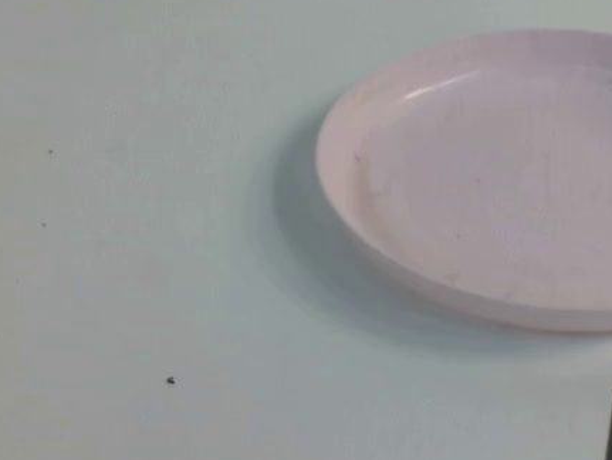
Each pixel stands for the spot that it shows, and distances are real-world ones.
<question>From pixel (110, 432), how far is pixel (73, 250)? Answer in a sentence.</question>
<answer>It's about 9.4 centimetres.</answer>
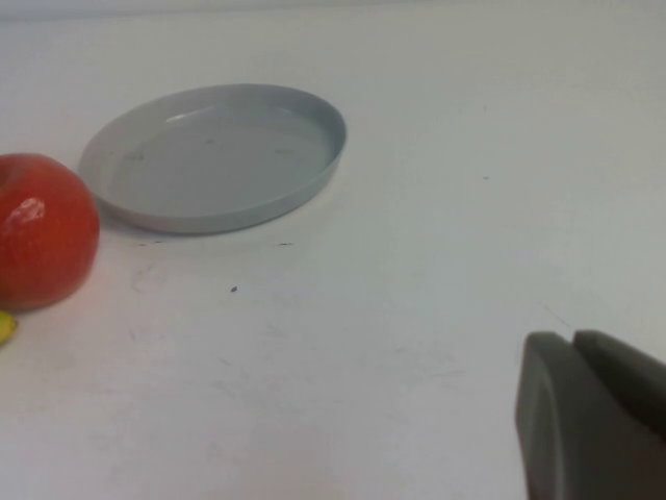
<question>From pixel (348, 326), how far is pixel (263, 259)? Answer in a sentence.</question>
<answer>It's about 7.5 centimetres.</answer>
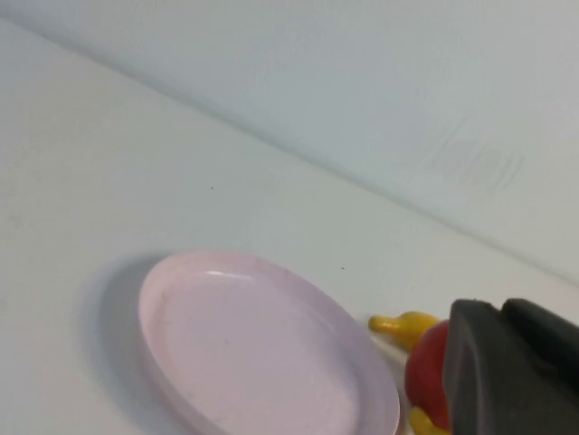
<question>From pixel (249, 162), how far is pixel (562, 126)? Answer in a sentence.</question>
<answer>It's about 43.3 centimetres.</answer>
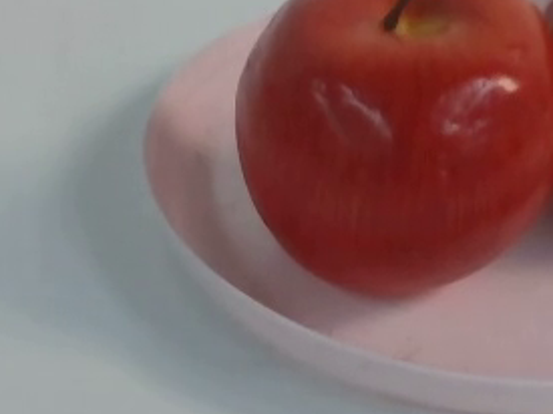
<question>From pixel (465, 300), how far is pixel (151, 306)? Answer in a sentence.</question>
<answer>It's about 8.1 centimetres.</answer>
